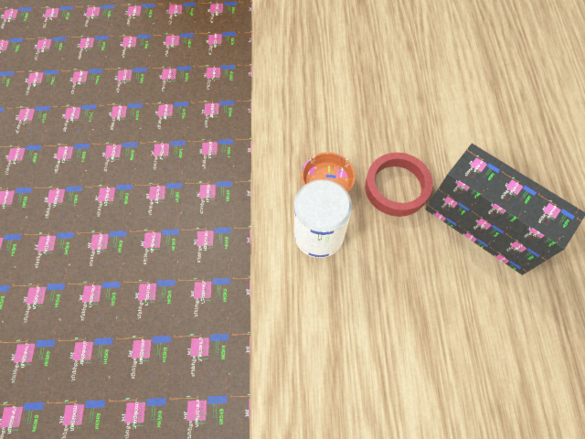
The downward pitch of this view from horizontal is 66 deg.
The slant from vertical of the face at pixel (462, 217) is 0 deg.
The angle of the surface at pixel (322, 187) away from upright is 90 deg.
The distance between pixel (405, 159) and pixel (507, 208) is 18.0 centimetres.
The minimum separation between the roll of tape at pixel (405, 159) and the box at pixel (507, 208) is 0.5 centimetres.
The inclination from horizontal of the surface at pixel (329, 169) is 0 deg.
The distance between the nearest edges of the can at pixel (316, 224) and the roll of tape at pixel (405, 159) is 6.0 centimetres.
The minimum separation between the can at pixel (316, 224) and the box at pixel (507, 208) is 13.2 centimetres.
